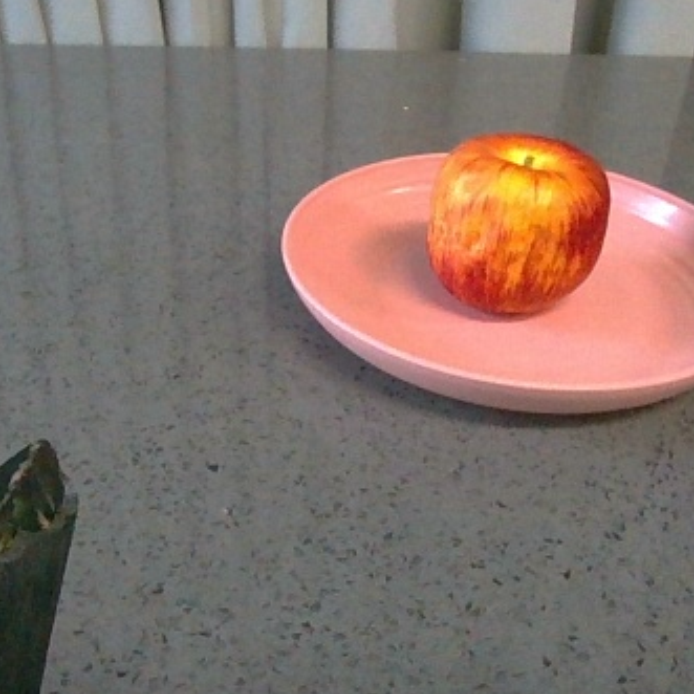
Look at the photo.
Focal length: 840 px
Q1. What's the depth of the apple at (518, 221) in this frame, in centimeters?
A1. 30.3 centimeters

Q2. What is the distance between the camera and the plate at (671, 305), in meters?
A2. 0.348 meters

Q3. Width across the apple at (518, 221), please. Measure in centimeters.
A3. 6.7 centimeters

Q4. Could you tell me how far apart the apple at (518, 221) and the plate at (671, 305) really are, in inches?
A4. 3.7 inches

